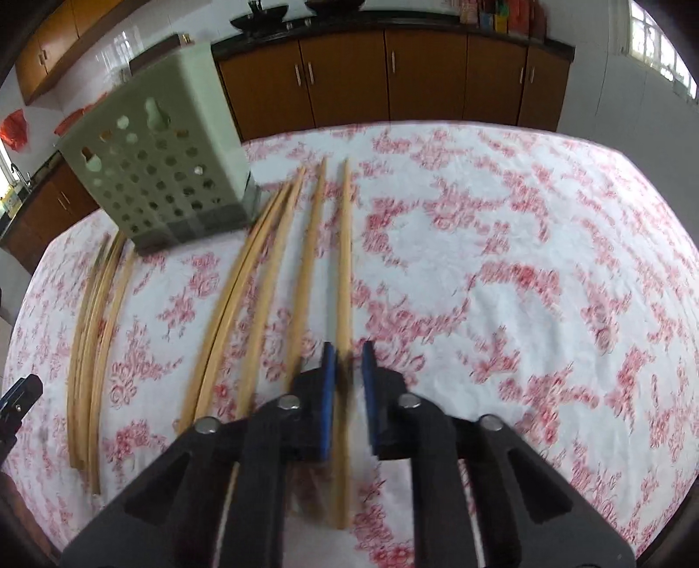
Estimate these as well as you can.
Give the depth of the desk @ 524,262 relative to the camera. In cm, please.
~15 cm
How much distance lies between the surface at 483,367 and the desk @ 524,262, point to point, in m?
~0.08 m
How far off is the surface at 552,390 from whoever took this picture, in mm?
~102 mm
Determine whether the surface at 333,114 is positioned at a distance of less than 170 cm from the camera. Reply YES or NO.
YES
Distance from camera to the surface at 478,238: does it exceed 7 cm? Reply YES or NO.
YES
